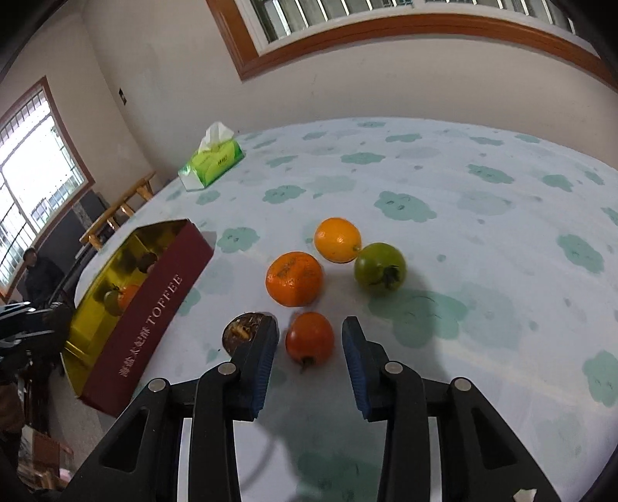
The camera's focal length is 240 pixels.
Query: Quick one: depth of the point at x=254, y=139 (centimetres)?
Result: ~62.0 cm
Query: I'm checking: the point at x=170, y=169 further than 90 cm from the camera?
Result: yes
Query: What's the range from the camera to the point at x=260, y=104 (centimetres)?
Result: ~84.7 cm
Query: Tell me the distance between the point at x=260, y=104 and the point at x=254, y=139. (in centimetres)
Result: ~39.8 cm
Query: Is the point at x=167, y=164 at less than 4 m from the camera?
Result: yes
